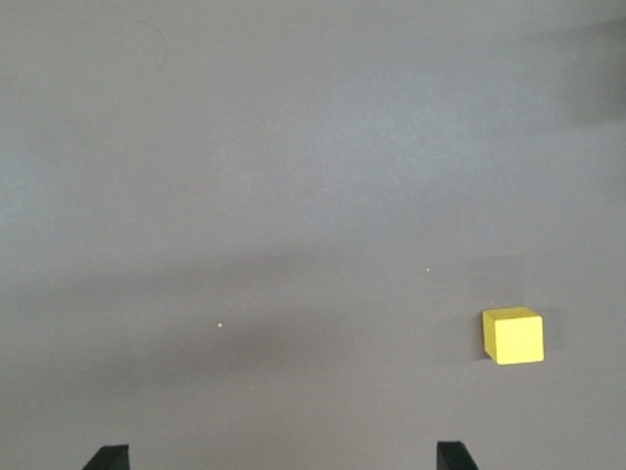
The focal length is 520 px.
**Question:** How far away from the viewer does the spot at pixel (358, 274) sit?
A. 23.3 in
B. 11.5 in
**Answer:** A

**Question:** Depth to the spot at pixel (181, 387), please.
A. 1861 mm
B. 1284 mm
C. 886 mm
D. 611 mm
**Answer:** D

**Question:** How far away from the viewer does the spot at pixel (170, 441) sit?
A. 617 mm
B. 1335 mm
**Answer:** A

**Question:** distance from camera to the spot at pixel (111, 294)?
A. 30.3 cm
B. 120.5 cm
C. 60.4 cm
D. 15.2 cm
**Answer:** C

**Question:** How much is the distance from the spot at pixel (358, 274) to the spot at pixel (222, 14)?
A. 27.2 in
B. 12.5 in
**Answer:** B

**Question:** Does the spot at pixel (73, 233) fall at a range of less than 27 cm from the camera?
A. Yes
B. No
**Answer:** B

